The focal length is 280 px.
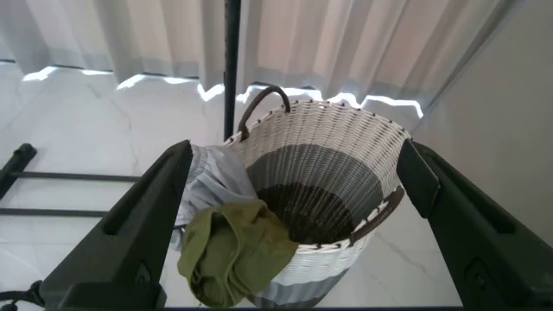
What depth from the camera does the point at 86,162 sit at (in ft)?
3.25

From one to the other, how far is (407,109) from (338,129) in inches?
40.40

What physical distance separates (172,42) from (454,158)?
1.33 metres

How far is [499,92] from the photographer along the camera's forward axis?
3.190ft

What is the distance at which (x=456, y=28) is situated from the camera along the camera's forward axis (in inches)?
49.78

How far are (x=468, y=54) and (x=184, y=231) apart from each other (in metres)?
1.50

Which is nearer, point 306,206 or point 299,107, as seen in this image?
point 299,107

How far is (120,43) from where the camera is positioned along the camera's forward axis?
1.23 meters

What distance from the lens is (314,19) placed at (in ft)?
3.99

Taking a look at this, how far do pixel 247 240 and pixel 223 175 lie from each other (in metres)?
0.13

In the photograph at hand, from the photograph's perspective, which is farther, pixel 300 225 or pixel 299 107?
pixel 300 225

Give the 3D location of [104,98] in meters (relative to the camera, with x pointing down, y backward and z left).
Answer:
(-0.253, -1.235, 0.754)

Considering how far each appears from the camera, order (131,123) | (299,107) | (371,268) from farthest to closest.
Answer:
(131,123)
(371,268)
(299,107)

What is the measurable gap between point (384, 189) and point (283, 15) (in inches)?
34.71

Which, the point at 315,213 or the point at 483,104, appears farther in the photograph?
the point at 483,104

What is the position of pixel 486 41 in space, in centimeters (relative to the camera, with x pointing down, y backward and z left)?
(-43.4, -104.1, -80.7)

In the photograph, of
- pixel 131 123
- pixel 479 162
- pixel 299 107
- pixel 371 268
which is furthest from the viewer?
pixel 131 123

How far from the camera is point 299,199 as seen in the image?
879 millimetres

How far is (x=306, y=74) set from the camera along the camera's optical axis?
1.43 metres

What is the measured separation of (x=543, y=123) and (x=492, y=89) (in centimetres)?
22.2

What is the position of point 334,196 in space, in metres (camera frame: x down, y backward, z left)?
(0.125, -0.854, -0.186)

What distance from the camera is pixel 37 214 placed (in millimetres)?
833

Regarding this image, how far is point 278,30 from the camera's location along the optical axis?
1.24 m
